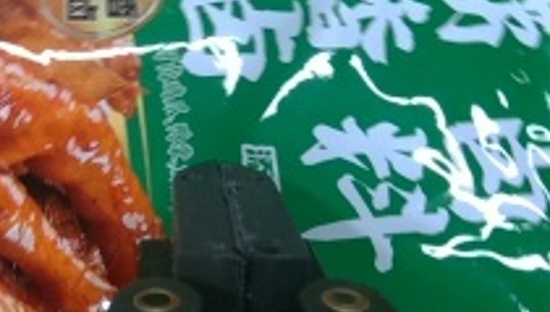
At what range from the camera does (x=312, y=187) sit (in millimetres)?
115

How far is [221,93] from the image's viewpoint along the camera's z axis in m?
0.12

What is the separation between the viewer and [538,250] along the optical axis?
118mm

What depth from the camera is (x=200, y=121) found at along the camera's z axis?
0.377 ft

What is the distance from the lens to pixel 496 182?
11.9cm

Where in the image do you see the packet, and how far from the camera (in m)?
(422, 98), 0.122 m

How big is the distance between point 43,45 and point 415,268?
87mm

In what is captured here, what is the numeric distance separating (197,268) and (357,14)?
0.237 ft

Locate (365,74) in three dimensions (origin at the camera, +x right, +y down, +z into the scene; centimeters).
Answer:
(1.8, -1.6, 12.2)

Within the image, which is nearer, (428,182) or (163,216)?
(163,216)

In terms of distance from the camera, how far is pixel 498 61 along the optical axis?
0.13 metres

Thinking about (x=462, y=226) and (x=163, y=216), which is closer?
(x=163, y=216)

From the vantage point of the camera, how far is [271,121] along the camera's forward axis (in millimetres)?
117

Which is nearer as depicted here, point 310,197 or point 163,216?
point 163,216

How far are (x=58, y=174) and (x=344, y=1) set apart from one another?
0.07m

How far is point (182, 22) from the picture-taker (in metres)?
0.12

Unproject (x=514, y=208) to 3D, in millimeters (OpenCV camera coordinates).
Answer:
(45, 10, 119)

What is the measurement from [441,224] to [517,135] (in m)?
0.02
